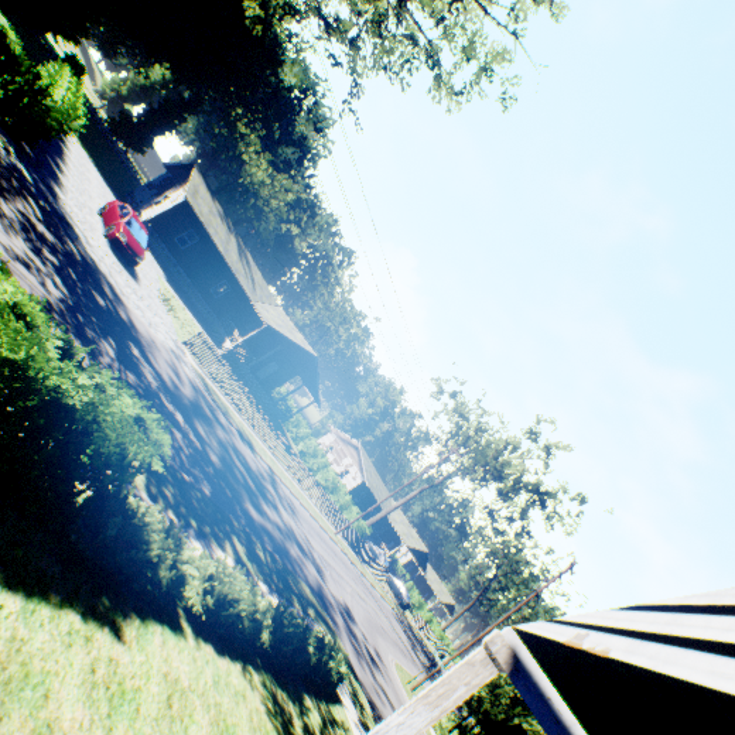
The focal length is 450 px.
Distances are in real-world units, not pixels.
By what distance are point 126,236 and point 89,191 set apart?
661 centimetres

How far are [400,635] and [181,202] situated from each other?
38.1 metres

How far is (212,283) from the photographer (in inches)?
1517

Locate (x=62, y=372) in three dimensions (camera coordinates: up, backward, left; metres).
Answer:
(-0.06, -5.25, 3.56)

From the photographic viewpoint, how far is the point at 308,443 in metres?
49.2

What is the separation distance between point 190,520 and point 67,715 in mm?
5923

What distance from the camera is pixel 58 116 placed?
17.0 m

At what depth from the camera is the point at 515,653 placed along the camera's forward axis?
13.8 ft

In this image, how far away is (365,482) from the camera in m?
58.0

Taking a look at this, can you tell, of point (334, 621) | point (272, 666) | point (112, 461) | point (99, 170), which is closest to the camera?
point (112, 461)

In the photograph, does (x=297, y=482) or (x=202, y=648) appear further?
(x=297, y=482)

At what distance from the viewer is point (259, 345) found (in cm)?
4381

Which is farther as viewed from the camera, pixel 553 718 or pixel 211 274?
pixel 211 274

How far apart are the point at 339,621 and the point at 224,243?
98.1 feet

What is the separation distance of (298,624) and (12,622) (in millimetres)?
7116

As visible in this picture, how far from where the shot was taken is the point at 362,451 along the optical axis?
60669 mm

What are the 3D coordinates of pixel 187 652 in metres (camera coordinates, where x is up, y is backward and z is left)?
(-4.79, -7.55, 3.04)

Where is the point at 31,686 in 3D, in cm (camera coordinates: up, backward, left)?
(-330, -463, 347)

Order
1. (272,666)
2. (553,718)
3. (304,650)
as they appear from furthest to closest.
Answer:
(304,650) → (272,666) → (553,718)

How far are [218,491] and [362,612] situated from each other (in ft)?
52.3

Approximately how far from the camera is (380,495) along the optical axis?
206 feet

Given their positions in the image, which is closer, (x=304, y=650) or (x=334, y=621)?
(x=304, y=650)

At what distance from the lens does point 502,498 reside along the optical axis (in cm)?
4353
